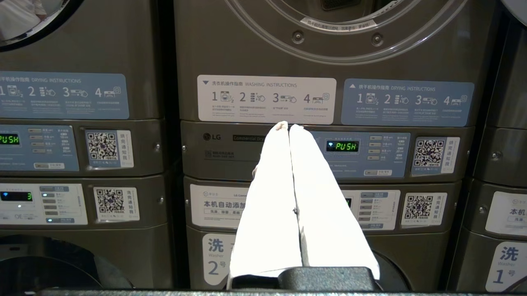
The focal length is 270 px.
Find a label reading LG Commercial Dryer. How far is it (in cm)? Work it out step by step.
Position in the image: (239, 99)
Edge pixels: (198, 98), (334, 101)
Size in the image = √((334 − 198)² + (101 − 98)²) = 136 px
Physical size ≈ 28.5 cm
Distance = focal length × physical size ÷ size in the image = 270 × 28.5 ÷ 136 = 56.6 cm
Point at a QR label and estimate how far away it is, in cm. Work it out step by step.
Position in the image: (116, 198)
Edge pixels: (96, 204), (138, 203)
Size in the image = √((138 − 96)² + (204 − 203)²) = 42 px
Physical size ≈ 9.7 cm
Distance = focal length × physical size ÷ size in the image = 270 × 9.7 ÷ 42 = 62.4 cm
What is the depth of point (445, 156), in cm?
60.7
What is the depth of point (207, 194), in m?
0.622
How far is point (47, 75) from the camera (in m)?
0.549
